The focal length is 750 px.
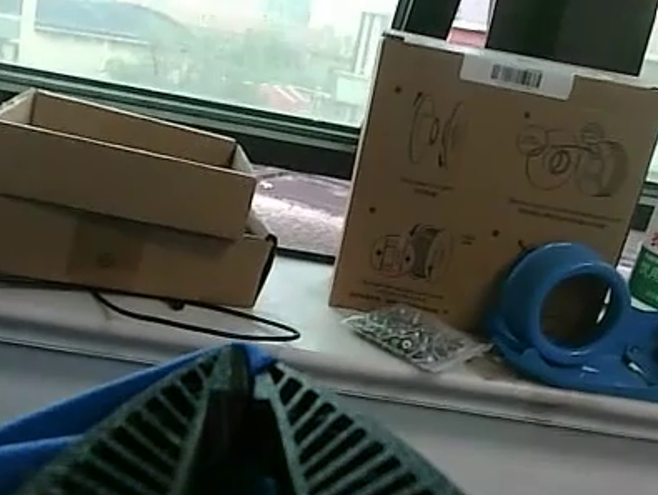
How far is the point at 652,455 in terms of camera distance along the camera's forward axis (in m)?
0.465

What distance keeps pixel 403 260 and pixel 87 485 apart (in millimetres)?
427

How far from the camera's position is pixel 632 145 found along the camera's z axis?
47.2cm

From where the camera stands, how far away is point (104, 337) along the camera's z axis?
0.426 metres

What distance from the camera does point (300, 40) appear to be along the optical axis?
2.577ft

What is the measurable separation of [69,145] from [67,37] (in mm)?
417

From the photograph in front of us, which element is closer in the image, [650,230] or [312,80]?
[650,230]

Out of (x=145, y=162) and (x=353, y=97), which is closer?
(x=145, y=162)

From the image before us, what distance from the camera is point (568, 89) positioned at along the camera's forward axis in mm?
462

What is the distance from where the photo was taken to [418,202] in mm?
495

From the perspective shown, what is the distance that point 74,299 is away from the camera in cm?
44.7

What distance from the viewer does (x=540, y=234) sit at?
0.494m

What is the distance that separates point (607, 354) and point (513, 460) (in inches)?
4.00

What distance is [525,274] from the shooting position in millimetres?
488

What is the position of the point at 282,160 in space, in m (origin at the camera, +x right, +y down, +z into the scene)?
(-0.048, -0.089, 0.770)

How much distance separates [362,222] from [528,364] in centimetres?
14.0

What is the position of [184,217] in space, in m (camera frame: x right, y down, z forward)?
(-0.086, -0.018, 0.440)

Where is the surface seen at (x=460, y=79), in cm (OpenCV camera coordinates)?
(8.1, -10.3, 46.5)

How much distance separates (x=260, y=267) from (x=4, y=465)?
35.9 cm

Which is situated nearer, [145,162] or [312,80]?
[145,162]

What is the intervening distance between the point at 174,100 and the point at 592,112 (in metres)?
0.448
